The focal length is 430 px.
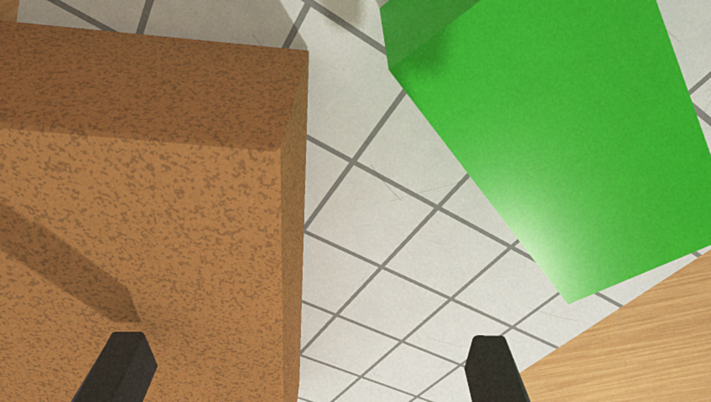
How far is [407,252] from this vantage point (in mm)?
186

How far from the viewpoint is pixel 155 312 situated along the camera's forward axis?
4.53 inches

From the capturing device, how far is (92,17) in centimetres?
12.9

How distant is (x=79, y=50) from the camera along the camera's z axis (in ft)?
0.378

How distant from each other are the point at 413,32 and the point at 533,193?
0.047 metres

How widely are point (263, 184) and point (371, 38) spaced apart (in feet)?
0.220

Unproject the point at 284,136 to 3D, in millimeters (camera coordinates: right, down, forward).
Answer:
(-15, -14, 90)

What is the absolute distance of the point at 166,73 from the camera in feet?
0.357

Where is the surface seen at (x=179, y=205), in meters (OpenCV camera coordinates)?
(-0.038, 0.001, 0.093)

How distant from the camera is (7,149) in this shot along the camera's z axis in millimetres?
85

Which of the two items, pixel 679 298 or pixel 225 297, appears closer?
pixel 225 297

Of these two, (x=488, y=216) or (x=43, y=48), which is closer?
(x=43, y=48)

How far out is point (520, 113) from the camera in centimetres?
9.1

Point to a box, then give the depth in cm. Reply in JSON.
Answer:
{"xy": [151, 211], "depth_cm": 9.4}

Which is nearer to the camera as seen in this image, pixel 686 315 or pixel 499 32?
pixel 499 32

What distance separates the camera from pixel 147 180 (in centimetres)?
8.9

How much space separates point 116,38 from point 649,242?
0.522 feet

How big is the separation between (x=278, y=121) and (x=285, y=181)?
0.045ft

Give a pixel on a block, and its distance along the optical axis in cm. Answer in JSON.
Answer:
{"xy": [563, 126], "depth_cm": 9.2}
